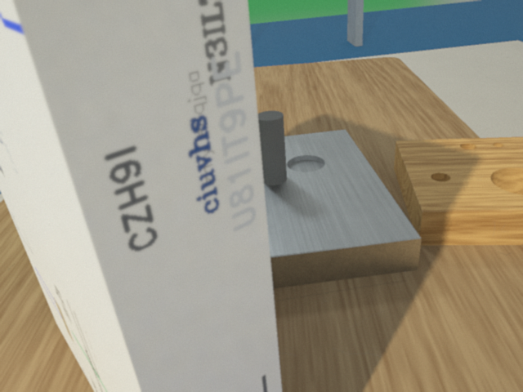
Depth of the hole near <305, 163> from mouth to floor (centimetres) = 0.4
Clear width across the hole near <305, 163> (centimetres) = 2.7
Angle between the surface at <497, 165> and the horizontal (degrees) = 1
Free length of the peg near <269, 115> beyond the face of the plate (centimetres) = 4.5
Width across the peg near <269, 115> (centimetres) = 1.7
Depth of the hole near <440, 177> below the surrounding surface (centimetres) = 0.5
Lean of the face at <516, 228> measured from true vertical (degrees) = 0
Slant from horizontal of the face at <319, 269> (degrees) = 90
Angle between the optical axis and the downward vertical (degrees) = 60
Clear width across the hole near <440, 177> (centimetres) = 1.2
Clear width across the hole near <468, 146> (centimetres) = 1.1
